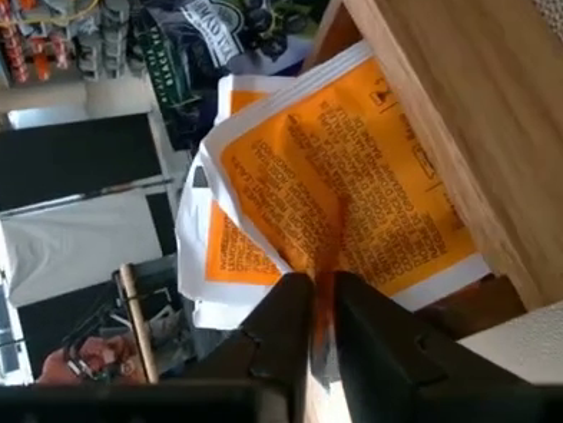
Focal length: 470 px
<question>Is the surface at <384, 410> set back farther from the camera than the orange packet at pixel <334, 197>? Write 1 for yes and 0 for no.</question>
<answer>0</answer>
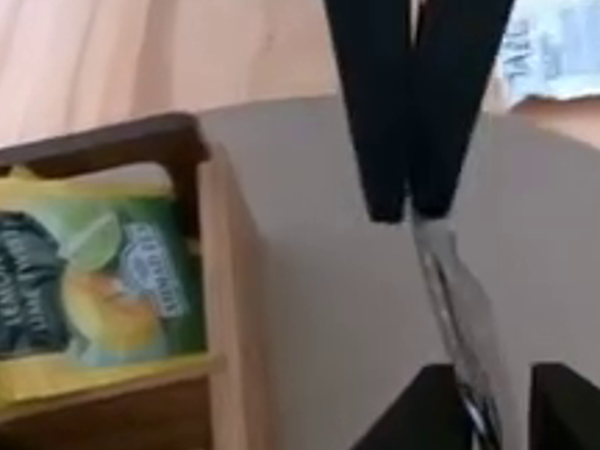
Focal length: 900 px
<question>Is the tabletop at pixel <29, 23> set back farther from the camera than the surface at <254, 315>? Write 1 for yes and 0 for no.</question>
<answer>1</answer>
